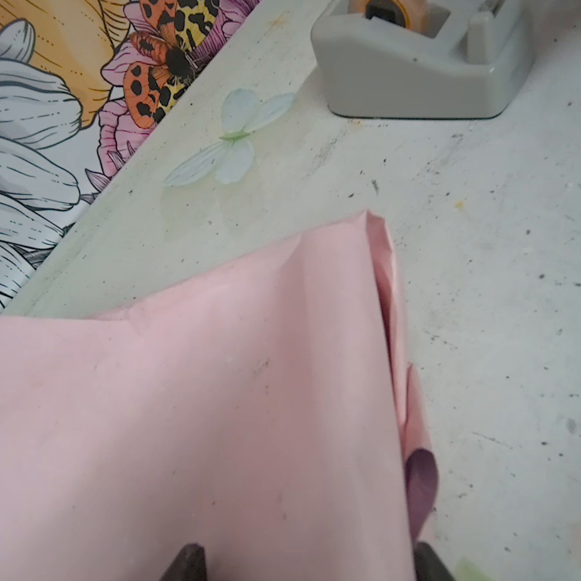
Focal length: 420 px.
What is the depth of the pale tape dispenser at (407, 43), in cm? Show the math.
Physical size: about 12.1 cm
Edge pixels: (311, 41), (532, 46)
Apparent size = sqrt((532 - 311)^2 + (46 - 41)^2) = 221 px
Distance from the camera = focal length * physical size / apparent size = 420 * 12.1 / 221 = 23.0 cm
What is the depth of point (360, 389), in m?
0.093
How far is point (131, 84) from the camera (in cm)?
41.0
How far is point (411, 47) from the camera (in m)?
0.223
